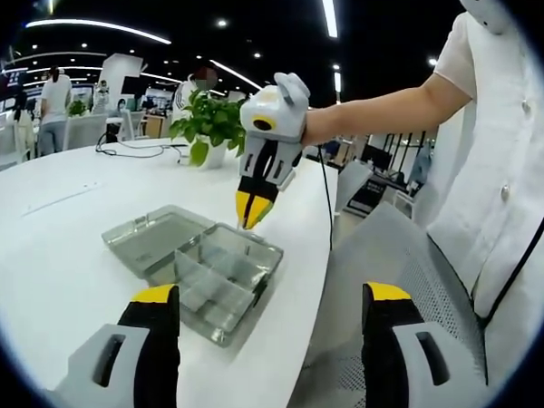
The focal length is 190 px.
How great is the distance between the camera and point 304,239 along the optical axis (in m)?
0.416

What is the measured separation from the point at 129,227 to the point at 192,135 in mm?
484

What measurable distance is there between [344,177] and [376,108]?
4.019 ft

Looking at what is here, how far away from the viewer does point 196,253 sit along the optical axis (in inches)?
10.19

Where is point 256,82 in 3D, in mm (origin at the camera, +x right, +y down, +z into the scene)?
(-450, -3565, 4758)

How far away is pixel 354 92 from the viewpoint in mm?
4137

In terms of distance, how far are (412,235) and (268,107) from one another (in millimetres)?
265

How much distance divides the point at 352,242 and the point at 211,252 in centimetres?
26.6

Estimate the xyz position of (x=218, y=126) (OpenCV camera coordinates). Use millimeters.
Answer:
(-195, -282, 634)

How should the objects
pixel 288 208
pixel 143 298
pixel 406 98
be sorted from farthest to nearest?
pixel 288 208, pixel 406 98, pixel 143 298

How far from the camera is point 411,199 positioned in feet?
6.996

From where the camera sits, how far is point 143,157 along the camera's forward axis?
66.7cm

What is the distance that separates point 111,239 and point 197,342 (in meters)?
0.189

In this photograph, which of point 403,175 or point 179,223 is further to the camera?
point 403,175

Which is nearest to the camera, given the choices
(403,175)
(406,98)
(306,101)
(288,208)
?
(306,101)

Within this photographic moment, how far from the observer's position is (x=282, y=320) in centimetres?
21.2

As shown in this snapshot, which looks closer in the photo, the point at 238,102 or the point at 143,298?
the point at 143,298

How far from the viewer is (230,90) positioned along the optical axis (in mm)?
4931

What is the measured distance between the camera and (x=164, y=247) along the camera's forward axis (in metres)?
0.237

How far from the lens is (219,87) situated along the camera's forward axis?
489.2 centimetres

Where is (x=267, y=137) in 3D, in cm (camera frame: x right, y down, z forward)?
(-0.5, -9.0, 24.8)

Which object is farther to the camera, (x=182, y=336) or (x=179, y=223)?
(x=179, y=223)

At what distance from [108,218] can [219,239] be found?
242 millimetres
